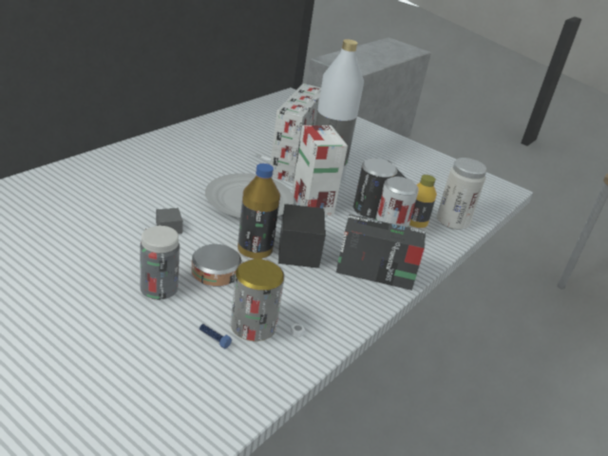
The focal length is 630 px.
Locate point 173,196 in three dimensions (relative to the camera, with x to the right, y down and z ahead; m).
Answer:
(-0.268, -0.065, 1.287)

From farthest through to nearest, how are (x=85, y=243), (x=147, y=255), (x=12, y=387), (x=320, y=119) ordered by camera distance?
(x=320, y=119) → (x=85, y=243) → (x=147, y=255) → (x=12, y=387)

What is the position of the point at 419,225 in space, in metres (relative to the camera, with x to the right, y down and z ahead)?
(0.242, -0.005, 1.316)

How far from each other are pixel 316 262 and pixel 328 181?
196 mm

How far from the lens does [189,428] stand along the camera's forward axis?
819mm

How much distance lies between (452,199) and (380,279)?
0.922 feet

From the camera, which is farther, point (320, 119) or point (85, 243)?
point (320, 119)

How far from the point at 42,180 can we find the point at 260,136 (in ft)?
1.778

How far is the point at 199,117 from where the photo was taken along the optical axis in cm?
162.4

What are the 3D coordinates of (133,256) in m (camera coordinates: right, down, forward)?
(-0.299, 0.051, 1.102)

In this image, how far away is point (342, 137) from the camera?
4.487 feet

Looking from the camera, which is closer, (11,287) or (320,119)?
(11,287)

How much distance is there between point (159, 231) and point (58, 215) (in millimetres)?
300

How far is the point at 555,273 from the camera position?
2356mm

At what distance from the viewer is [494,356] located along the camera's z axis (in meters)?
1.920

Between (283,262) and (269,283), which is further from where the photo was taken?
(283,262)

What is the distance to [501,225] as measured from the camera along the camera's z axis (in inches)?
55.72

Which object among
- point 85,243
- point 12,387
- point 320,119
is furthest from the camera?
point 320,119

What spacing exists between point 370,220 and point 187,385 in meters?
0.445

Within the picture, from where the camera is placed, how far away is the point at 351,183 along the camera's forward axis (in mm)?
1441

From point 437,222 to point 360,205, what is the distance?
176 mm

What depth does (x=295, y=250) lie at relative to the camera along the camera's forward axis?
1.127 metres

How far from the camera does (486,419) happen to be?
67.13 inches
